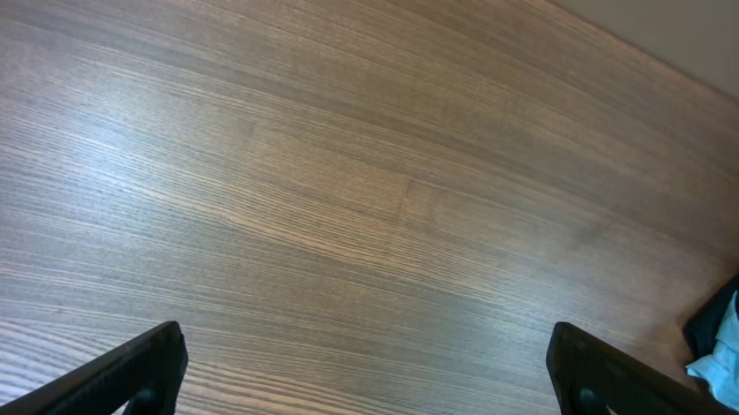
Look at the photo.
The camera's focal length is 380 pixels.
distance camera to the point at (35, 110) ... 31 cm
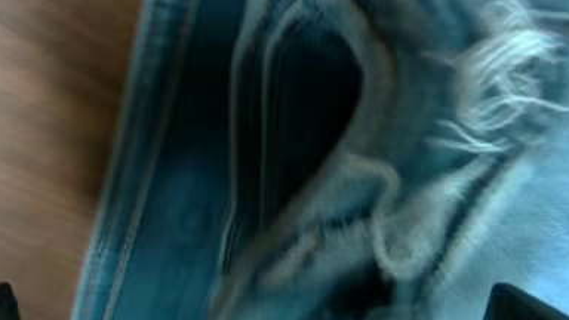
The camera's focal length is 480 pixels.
distance camera to the point at (424, 79) ... 12 cm
